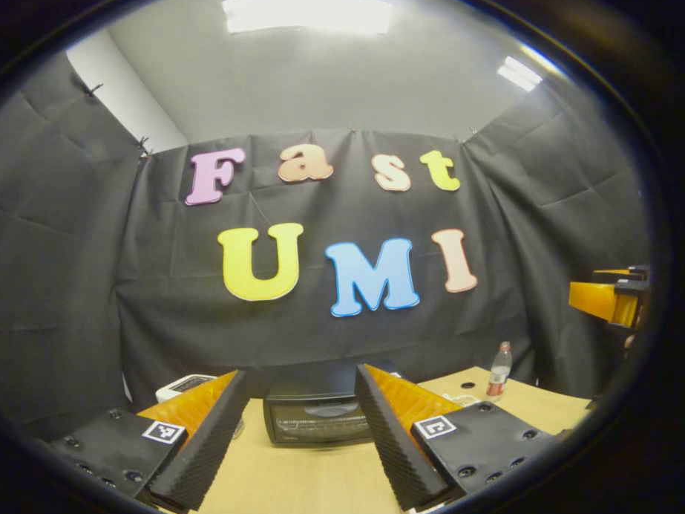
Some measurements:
* **proximity winner the white toaster at pixel (182, 383) vs the black electric oven at pixel (315, 417):** The black electric oven.
* **the spot at pixel (482, 242) depth:** 107.4 cm.
* **estimated depth of the spot at pixel (233, 197):** 101.3 cm.
* **the spot at pixel (480, 220) to the spot at pixel (137, 382) depth separation:** 50.5 cm.
* **the spot at pixel (153, 174) rearward offset from the spot at pixel (116, 192):** 22.5 cm.
* **the spot at pixel (292, 176) camera range:** 109.4 cm.
